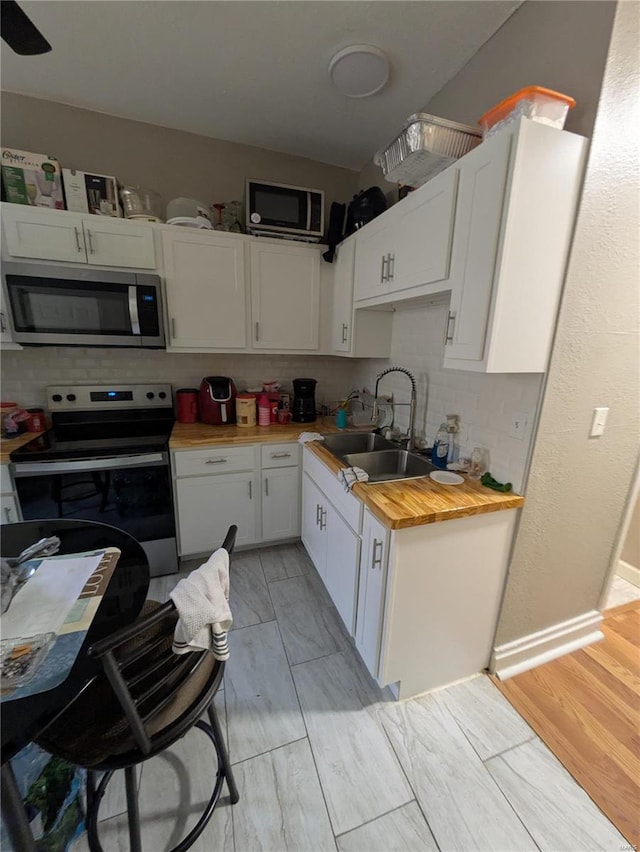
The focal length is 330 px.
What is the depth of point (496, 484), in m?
1.433
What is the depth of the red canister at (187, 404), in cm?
237.9
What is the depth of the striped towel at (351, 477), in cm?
150.8
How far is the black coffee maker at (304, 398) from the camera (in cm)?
250.2
